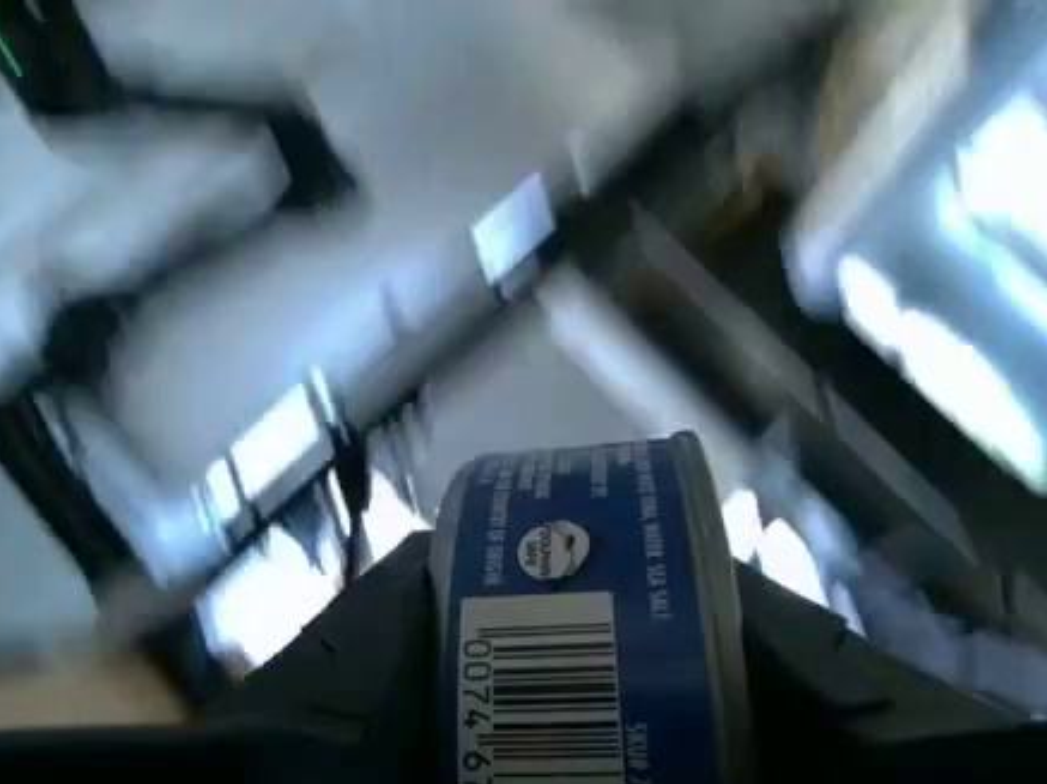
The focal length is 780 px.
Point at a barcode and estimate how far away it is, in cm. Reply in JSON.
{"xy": [535, 722], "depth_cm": 7.4}
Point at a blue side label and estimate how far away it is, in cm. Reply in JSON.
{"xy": [583, 629], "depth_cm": 7.6}
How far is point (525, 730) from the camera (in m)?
0.073
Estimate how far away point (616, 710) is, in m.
0.073
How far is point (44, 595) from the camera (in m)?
0.564
